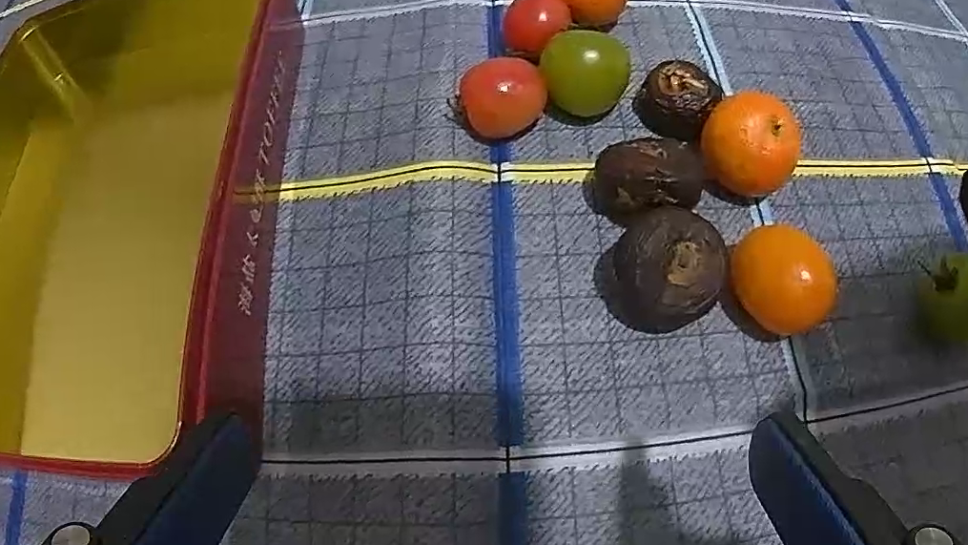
In a left-to-right scan of the image, is the dark brown round fruit at (669, 257) met before or after the midpoint?
=> after
To move the dark brown round fruit at (669, 257) closer to the middle of the picture, which way would it have to go, left or right?
=> left
Viewed upside down, would the dark brown round fruit at (669, 257) look higher in the photo than the green tomato at (585, 68)?
=> yes
